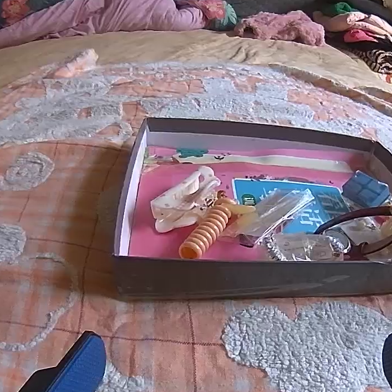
Question: What distance separates the blue card near (326, 203) from the camera? (in centimetres) Tell me briefly.
Answer: The camera is 34.5 centimetres from the blue card near (326, 203).

Question: What is the real-world size of the cream hair clip near (185, 200) at its longest? (in centimetres) Tell me briefly.
Answer: 6.8 centimetres, roughly.

Question: Which is nearer in depth, the shallow dark box near (287, 278) or the cream hair clip near (185, 200)? Tell me briefly.
Answer: It's the shallow dark box.

Question: dist the blue card near (326, 203) to the shallow dark box near (287, 278)? (in centimetres) Tell me briefly.
Answer: About 14.2 centimetres apart.

